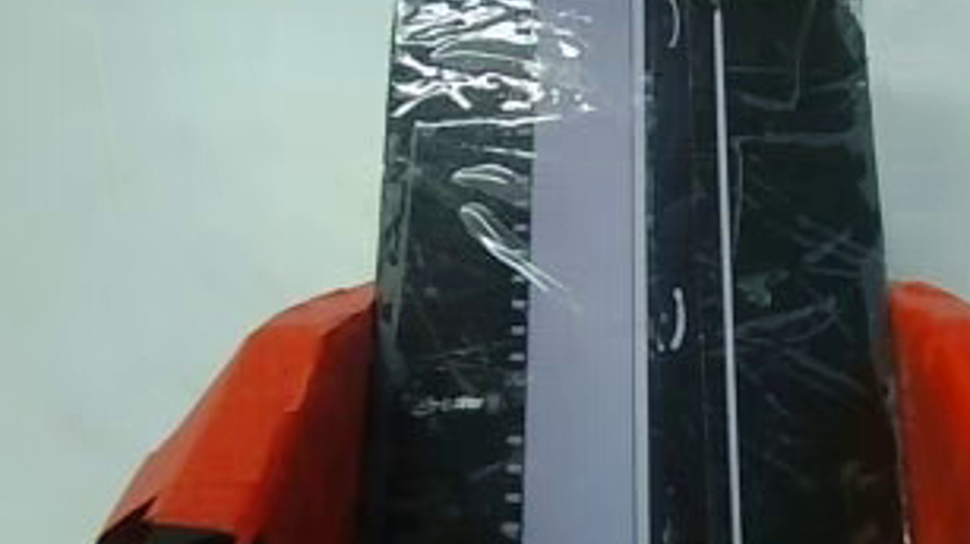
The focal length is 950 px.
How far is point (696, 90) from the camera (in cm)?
11.6
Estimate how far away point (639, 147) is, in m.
0.114
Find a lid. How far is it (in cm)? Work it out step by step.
Pixel: (627, 172)
Endpoints: (376, 281), (881, 267)
Apparent size = √((881 - 376)² + (281 - 267)²) = 505 px
Actual size ≈ 5.9 cm
Depth = focal length × actual size / apparent size = 950 × 5.9 / 505 = 11.1 cm
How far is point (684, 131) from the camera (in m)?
0.115
